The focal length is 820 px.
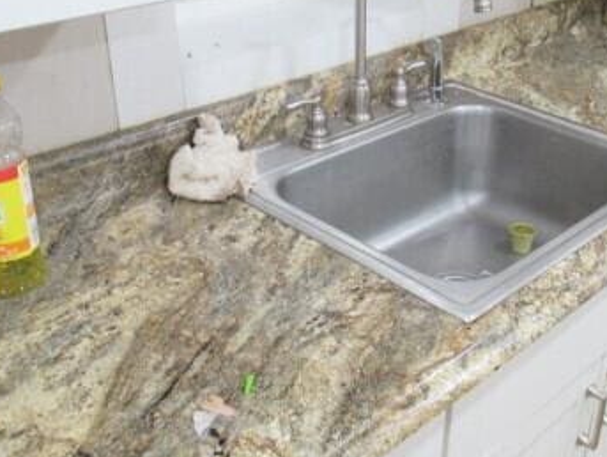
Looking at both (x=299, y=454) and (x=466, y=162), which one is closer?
(x=299, y=454)

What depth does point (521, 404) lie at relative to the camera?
3.47 feet

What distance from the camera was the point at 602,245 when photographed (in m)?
1.08

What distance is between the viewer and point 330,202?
137 cm

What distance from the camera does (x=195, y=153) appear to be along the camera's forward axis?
1.21 meters

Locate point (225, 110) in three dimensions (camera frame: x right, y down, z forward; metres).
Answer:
(-0.12, -0.18, 1.30)

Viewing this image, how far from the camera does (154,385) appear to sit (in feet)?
2.89

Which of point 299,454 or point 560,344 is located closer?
point 299,454

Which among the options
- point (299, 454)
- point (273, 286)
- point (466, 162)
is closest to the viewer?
point (299, 454)

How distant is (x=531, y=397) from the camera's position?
3.52 feet

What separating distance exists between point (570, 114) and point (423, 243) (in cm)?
36

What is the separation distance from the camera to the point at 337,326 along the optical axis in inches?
37.3

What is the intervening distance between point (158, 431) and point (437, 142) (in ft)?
2.82

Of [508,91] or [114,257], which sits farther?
[508,91]

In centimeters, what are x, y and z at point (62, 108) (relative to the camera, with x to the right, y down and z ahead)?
(-32, -16, 115)

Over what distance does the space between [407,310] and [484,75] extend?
818 millimetres

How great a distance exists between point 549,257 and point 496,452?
0.26m

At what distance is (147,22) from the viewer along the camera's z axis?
1188 mm

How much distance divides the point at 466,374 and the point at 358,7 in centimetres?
67

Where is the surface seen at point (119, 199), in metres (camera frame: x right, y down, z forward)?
(-0.26, -0.04, 1.21)

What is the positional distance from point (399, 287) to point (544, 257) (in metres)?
0.20

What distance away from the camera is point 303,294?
1.00m

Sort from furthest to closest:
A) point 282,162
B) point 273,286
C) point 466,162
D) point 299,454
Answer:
point 466,162, point 282,162, point 273,286, point 299,454
